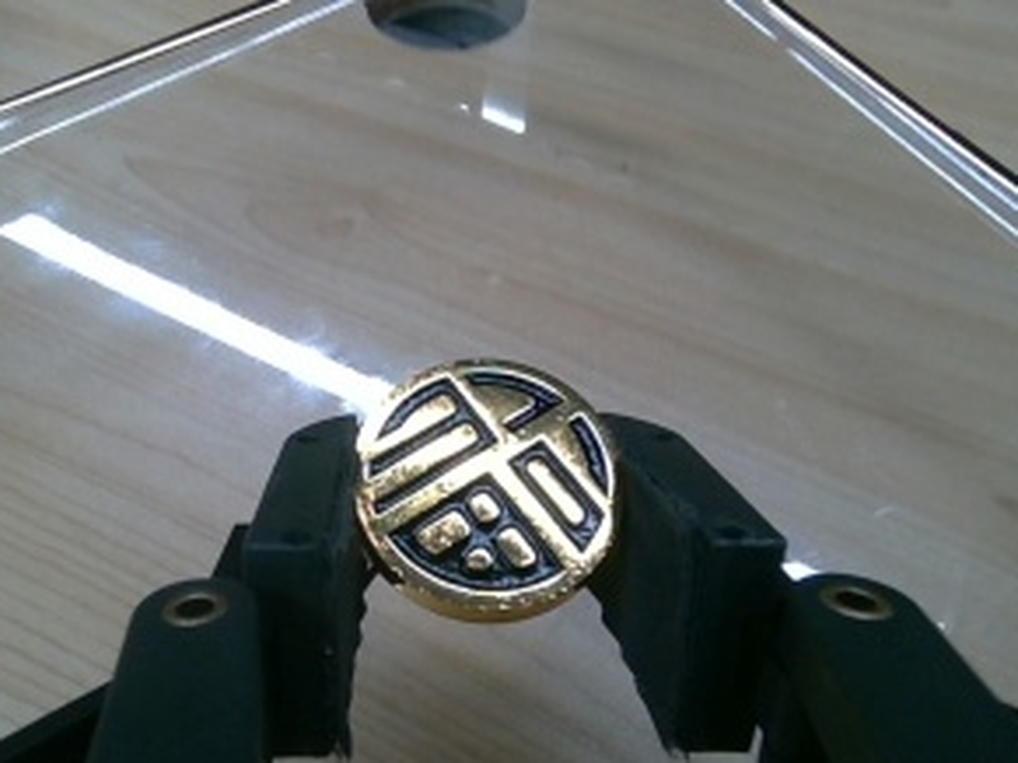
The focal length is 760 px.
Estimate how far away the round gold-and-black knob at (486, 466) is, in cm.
9.1
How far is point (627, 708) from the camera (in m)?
0.135
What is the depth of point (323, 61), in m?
0.224
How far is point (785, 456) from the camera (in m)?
0.159
